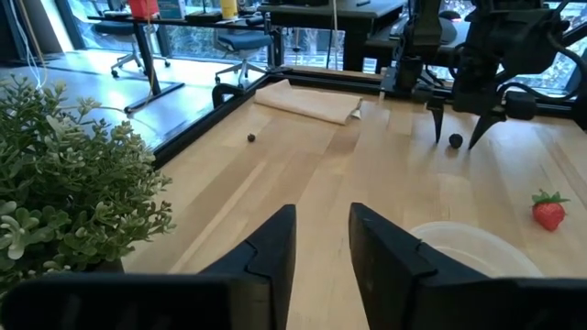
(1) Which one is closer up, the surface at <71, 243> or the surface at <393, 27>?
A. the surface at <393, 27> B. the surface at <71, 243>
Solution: B
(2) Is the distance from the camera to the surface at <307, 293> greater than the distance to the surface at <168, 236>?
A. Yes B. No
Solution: B
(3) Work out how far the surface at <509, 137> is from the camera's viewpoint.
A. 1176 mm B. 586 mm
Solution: B
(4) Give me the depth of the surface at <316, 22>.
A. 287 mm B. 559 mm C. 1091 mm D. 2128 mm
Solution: C
